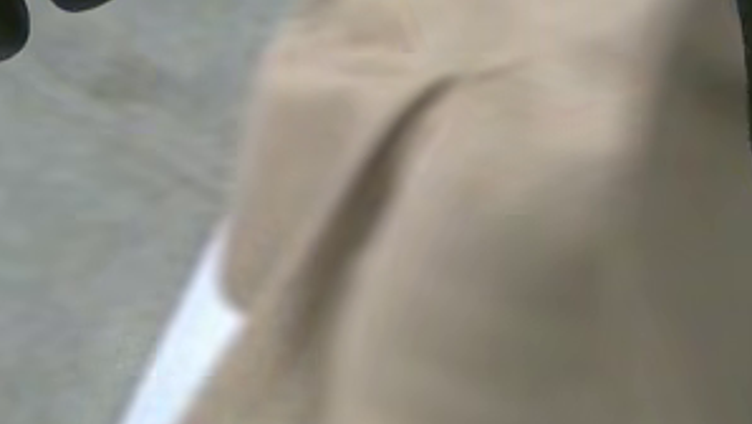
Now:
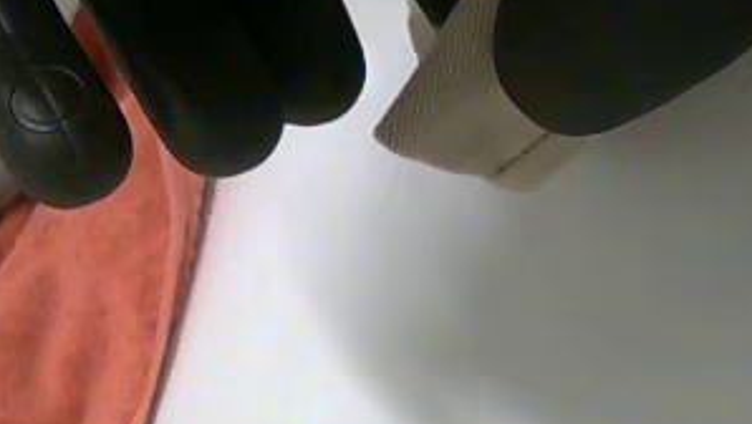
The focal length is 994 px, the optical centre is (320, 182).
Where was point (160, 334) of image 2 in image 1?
out of view
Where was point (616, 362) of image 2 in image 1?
out of view
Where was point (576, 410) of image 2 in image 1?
out of view
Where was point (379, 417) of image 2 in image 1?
out of view
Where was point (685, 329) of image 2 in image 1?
out of view
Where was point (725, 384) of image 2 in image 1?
out of view
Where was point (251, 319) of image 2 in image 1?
out of view
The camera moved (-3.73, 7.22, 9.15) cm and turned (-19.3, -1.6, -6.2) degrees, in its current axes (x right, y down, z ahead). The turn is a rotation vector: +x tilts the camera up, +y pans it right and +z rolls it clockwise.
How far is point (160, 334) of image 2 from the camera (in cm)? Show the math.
Same point in image 1: out of view, so can't triangulate
Depth ≈ 29.8 cm
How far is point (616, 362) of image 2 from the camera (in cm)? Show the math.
Same point in image 1: out of view, so can't triangulate
Depth ≈ 16.2 cm
